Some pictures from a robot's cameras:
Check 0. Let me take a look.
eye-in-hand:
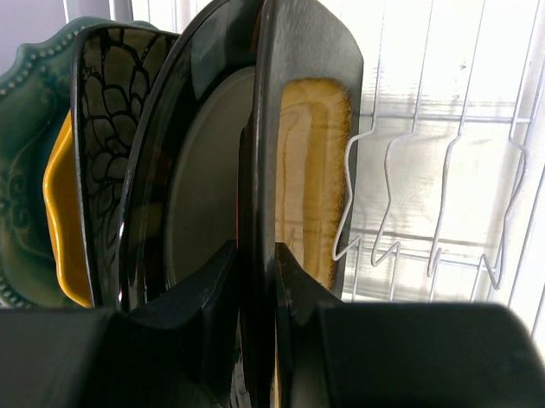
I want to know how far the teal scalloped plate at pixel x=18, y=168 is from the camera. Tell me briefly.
Close to 16.4cm.
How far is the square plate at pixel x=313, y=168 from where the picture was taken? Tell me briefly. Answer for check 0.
Somewhere near 22.1cm.
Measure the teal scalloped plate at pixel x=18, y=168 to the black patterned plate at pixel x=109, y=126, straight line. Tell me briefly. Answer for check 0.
Around 7.8cm.
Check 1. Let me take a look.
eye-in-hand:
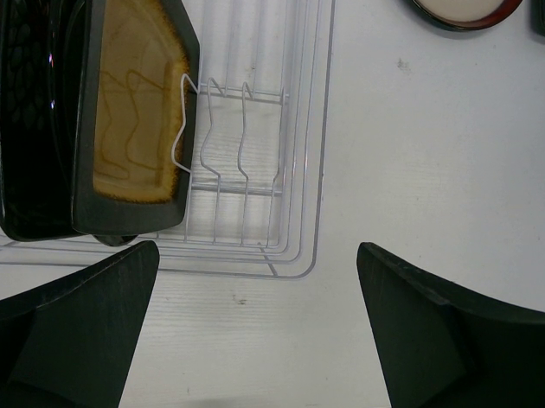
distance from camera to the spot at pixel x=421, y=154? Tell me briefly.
Approximately 43.4cm.
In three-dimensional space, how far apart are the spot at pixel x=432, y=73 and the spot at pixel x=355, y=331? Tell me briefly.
Roughly 34.5cm.
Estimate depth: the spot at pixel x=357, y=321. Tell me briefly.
Maybe 41.7cm.
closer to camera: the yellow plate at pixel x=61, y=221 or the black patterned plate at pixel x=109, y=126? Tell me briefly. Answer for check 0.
The black patterned plate, I think.
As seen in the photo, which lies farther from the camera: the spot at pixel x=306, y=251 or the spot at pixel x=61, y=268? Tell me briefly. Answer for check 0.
The spot at pixel x=306, y=251.
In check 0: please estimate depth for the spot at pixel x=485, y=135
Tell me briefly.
It's roughly 25.3cm from the lens.
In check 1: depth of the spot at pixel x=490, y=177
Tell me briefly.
The camera is 45.0cm from the spot at pixel x=490, y=177.
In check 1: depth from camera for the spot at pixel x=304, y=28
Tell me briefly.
I'd say 41.1cm.
